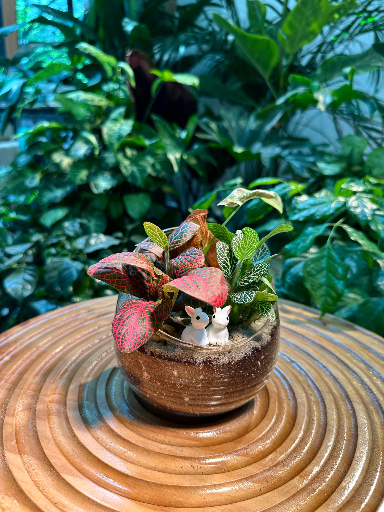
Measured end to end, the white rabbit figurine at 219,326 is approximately 29 millimeters.
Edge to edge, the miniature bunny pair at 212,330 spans 36 millimeters.
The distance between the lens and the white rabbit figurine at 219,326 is 416 millimeters.
